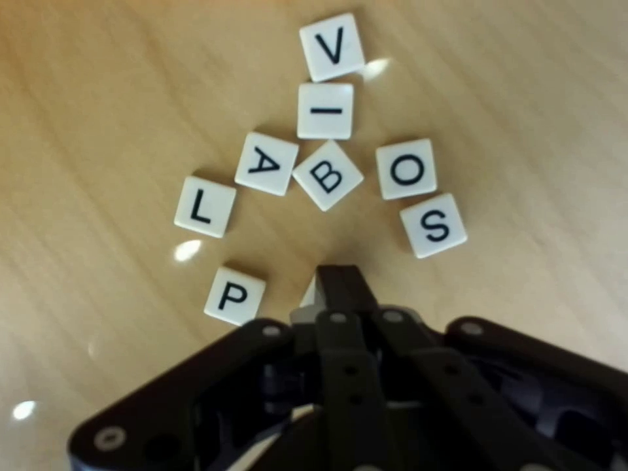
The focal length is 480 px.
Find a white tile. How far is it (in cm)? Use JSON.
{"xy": [328, 175], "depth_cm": 16.8}
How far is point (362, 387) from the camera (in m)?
0.093
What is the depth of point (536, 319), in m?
0.178
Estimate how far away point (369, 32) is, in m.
0.165
